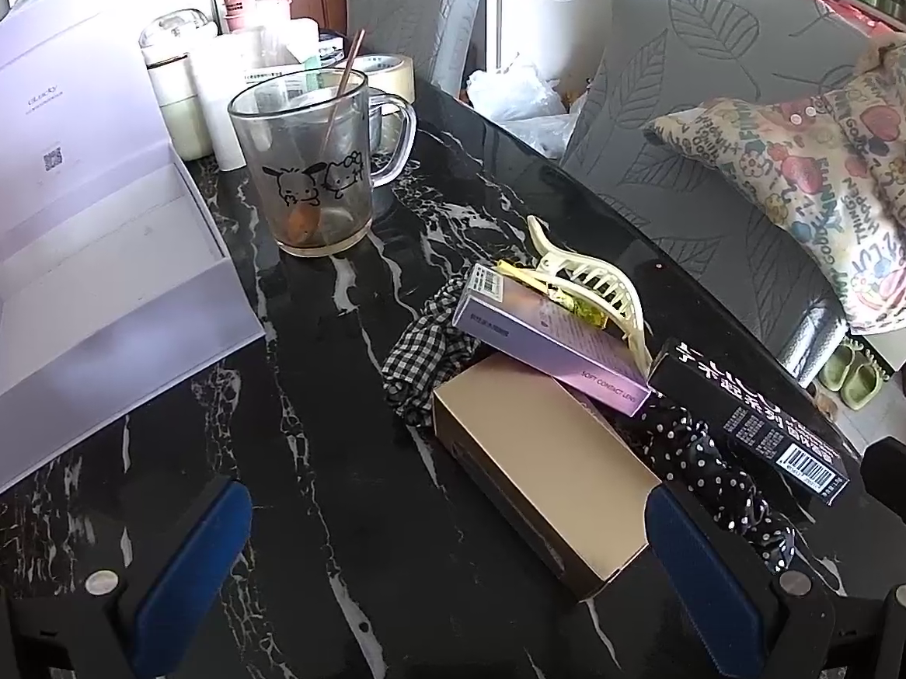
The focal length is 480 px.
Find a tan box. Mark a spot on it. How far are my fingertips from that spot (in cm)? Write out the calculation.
Where the fingertips would meet: pixel (441, 466), depth ~ 13.1 cm
Tan box: pixel (538, 448), depth ~ 17.0 cm
Ahead = object depth - fingertip depth = 17.0 - 13.1 = 3.9 cm
Right of the fingertips ~ 3.5 cm
Down from the fingertips ~ 0.4 cm
Straight-line distance = sqrt(ahead**2 + right**2 + down**2) = sqrt(3.9**2 + 3.5**2 + 0.4**2) = 5.3 cm
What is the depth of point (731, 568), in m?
0.069
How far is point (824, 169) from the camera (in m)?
0.254
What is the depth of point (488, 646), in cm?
15.4
